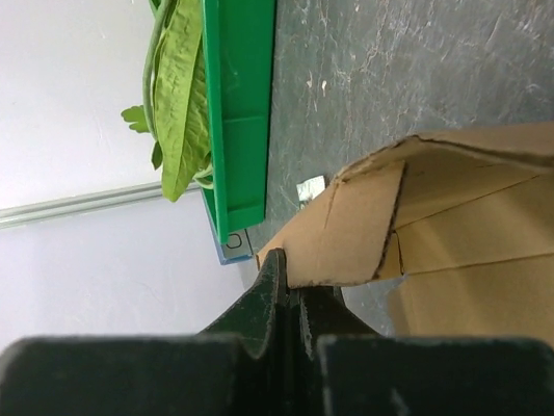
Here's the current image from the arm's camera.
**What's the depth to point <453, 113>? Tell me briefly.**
Estimated at 164mm.

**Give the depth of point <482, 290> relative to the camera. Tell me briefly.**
Looks like 164mm.

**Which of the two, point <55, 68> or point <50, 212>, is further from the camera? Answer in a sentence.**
Point <50, 212> is farther.

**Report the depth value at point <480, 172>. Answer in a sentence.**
I'd say 140mm.

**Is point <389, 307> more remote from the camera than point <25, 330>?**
nope

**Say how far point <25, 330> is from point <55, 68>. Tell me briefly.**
roughly 500mm

